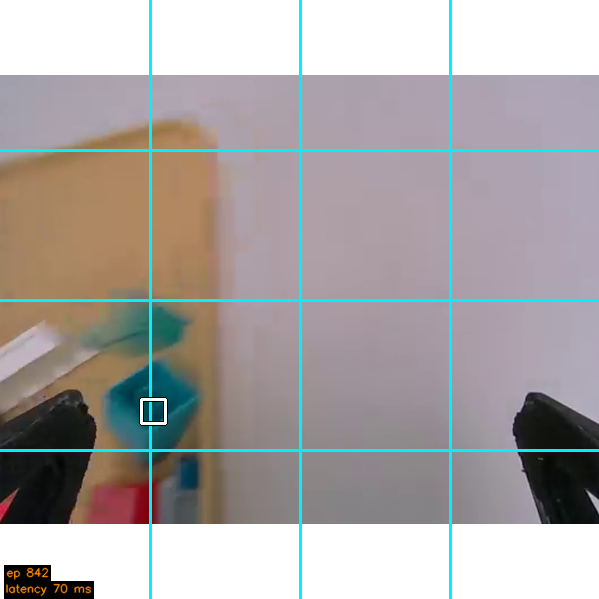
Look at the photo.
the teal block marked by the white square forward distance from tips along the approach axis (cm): 8.2
